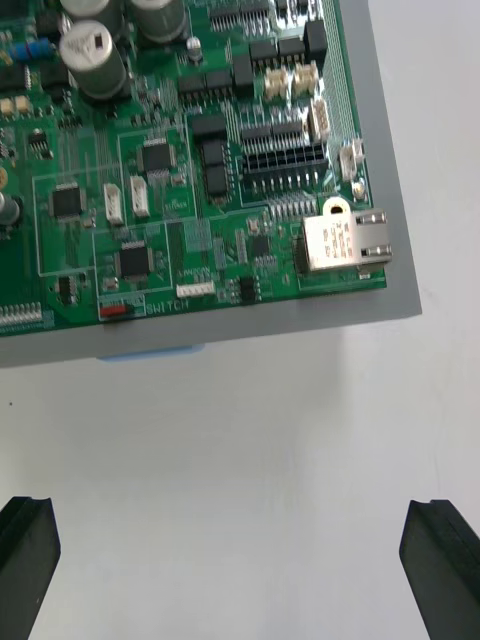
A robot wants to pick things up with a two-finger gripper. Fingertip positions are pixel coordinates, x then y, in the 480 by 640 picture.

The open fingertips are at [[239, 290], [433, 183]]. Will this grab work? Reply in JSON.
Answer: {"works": true}

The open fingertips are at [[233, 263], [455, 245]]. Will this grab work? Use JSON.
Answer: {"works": true}

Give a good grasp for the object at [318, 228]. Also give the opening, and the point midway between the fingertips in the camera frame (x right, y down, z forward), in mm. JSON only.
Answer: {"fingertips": [[336, 186], [347, 307]], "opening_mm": 40, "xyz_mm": [35, -24, 126]}

